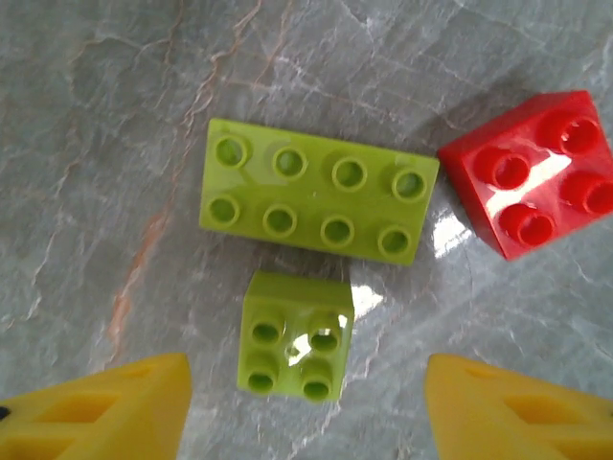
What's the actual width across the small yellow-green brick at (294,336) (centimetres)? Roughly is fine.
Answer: 3 centimetres
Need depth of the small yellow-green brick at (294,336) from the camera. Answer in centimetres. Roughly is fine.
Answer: 11 centimetres
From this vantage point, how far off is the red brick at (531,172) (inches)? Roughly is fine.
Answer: 4 inches
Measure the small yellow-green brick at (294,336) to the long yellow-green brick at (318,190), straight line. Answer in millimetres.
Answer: 42 millimetres
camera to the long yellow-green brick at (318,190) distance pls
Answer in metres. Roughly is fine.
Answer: 0.10 metres
